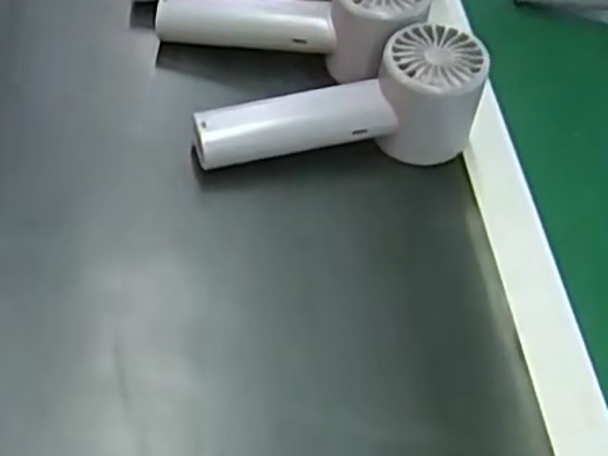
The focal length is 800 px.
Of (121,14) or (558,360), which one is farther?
(121,14)

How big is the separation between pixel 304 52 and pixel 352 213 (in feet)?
0.383

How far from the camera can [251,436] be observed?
34.4cm

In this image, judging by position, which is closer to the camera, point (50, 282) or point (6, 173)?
point (50, 282)

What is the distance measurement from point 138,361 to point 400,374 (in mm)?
121

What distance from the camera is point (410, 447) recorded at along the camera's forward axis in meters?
0.353

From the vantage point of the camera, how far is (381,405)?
364 millimetres

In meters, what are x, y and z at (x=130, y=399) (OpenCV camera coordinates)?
(-0.076, 0.076, 0.345)

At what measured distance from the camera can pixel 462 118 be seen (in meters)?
0.468

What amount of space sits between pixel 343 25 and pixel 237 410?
237 mm

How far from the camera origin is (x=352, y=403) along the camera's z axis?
36.1 centimetres

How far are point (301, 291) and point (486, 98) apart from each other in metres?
0.164

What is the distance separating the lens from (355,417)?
1.173 ft

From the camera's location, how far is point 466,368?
1.267ft

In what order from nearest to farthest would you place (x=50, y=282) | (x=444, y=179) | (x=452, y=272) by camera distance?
1. (x=50, y=282)
2. (x=452, y=272)
3. (x=444, y=179)

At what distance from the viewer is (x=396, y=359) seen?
38.1cm

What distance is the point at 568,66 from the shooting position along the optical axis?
2.061 feet

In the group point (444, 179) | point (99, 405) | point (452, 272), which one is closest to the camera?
point (99, 405)

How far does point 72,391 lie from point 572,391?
234 mm

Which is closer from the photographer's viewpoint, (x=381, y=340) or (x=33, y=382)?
(x=33, y=382)

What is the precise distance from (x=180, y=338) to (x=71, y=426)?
6.5 centimetres

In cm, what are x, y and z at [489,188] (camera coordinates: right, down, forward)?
(10.6, -2.2, 47.5)

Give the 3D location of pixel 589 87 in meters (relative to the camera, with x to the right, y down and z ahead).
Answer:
(0.217, -0.107, 0.637)
